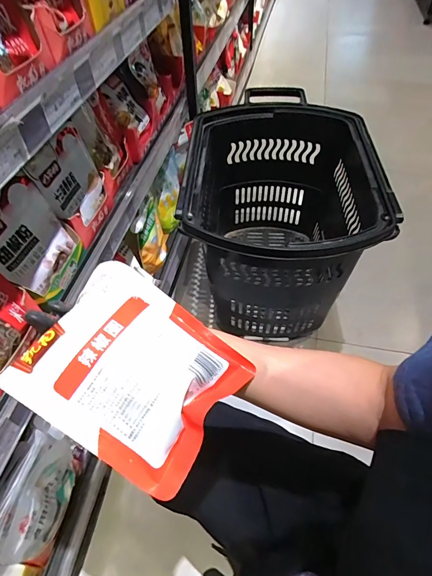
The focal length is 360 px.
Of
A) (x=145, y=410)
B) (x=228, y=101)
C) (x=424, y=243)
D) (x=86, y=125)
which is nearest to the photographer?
(x=145, y=410)

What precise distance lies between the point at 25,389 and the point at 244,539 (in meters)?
0.324

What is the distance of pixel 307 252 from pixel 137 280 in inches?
11.96

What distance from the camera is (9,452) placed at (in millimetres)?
435

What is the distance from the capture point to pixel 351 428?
1.065 ft

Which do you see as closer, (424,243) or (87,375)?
(87,375)

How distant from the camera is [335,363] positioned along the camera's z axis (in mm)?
342

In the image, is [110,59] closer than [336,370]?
No

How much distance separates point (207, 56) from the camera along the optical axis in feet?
3.810

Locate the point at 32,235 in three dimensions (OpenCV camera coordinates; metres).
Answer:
(-0.260, -0.074, 0.508)

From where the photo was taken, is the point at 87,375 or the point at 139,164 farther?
the point at 139,164

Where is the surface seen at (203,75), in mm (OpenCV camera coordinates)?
(-39, -682, 1152)

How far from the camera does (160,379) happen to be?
302mm

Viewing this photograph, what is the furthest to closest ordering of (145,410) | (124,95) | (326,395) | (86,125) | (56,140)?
(124,95) > (86,125) > (56,140) > (326,395) > (145,410)

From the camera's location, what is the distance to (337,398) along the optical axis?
326 mm

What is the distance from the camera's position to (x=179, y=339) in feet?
1.092

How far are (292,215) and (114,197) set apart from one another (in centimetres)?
54.1

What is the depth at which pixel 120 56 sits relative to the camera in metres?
0.587

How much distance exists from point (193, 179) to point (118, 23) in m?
0.267

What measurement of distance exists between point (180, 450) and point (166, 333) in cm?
10.0

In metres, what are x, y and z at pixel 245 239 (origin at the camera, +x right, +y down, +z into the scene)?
(0.085, -0.142, 1.048)

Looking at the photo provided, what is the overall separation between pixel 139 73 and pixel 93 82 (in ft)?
1.054

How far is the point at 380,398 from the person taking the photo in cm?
31.8
